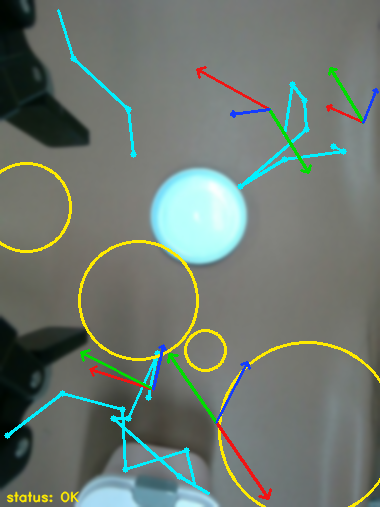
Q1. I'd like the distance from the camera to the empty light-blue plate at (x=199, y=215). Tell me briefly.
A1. Depth: 0.612 metres.

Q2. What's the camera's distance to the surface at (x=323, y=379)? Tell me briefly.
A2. I'd estimate 0.599 metres.

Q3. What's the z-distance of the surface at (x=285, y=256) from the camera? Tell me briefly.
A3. It's roughly 0.608 metres from the lens.

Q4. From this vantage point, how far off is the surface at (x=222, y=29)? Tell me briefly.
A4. I'd estimate 0.624 metres.

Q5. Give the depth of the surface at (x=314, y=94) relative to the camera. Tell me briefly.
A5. 0.613 metres or so.

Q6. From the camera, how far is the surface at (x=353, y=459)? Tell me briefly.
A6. 0.594 metres or so.

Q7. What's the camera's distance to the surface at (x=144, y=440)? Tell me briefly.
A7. Somewhere near 0.609 metres.

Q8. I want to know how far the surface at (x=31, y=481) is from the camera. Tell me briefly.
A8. Around 0.616 metres.

